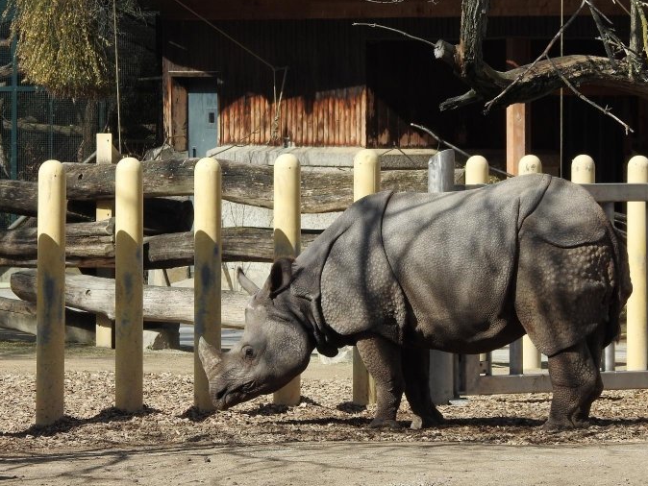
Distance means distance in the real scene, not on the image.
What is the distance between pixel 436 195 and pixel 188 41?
57.3ft

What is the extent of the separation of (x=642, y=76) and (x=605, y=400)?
10.6 feet

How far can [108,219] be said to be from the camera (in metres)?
23.3

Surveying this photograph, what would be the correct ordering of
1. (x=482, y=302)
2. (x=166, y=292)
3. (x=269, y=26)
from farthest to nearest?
(x=269, y=26), (x=166, y=292), (x=482, y=302)

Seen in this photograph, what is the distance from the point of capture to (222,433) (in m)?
15.7

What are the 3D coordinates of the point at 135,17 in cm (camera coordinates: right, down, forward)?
(-242, -289, 3530)

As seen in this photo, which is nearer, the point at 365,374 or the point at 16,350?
the point at 365,374

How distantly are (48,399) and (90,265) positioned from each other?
23.6 feet

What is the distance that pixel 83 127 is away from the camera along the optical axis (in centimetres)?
3603

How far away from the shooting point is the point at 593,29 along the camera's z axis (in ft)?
95.6

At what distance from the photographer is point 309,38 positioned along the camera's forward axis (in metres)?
30.8

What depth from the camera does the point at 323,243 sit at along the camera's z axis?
15710mm

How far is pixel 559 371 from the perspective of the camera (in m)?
15.1

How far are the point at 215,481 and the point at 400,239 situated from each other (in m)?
3.39

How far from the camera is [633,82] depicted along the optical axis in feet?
52.6

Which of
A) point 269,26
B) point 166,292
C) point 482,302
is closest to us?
point 482,302

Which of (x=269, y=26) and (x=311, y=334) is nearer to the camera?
(x=311, y=334)

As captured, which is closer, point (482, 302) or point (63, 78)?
point (482, 302)

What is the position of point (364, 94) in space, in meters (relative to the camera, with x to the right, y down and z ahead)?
(0.44, -1.61, 29.97)

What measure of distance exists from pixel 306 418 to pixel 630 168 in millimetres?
3775

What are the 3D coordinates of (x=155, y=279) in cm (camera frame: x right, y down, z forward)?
(-183, 39, 2994)

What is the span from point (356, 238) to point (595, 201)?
4.53 feet

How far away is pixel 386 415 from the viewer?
51.4 feet
